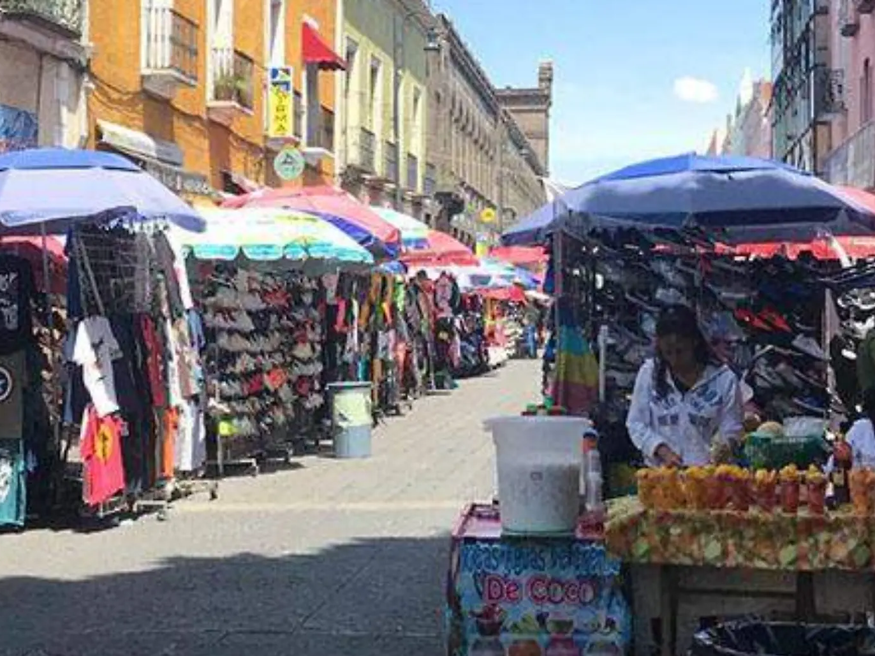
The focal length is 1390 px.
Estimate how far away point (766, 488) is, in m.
5.54
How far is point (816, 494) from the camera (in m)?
5.50
